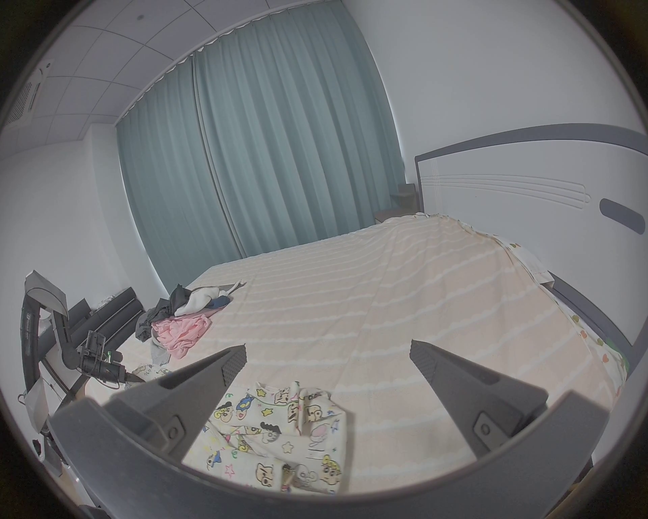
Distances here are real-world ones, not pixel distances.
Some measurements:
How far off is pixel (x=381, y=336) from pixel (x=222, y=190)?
Just about 70.6 inches.
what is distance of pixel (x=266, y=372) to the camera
Its depth is about 14.9 inches.
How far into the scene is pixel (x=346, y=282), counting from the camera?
That's 26.6 inches.
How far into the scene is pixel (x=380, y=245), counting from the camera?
Looks like 32.2 inches.
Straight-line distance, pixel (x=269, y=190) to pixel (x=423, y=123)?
Around 52.3 inches.
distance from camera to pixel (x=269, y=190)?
I'd estimate 59.2 inches.
